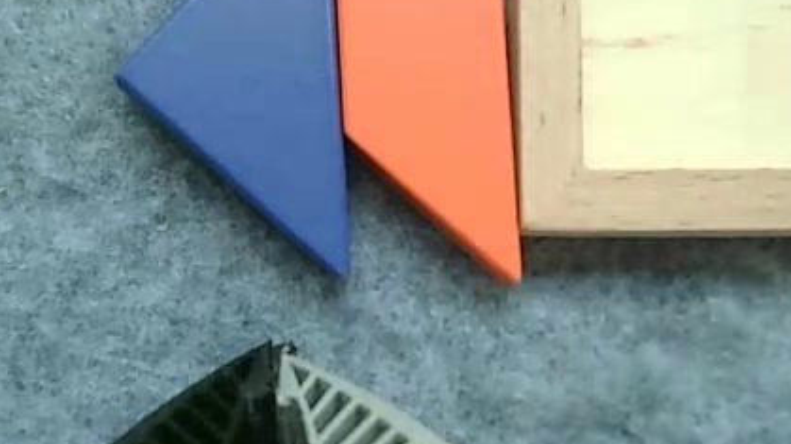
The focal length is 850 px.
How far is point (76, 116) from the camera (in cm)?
13.7
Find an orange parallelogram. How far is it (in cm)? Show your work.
Location: (427, 112)
Edges: (339, 62), (505, 50)
Size in the image = sqrt((505 - 339)^2 + (62 - 50)^2) = 166 px
Physical size: about 2.5 cm
Depth = focal length * physical size / size in the image = 850 * 2.5 / 166 = 12.8 cm
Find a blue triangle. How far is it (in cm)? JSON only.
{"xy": [238, 74], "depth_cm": 12.7}
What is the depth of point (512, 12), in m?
0.13
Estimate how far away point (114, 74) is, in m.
0.14
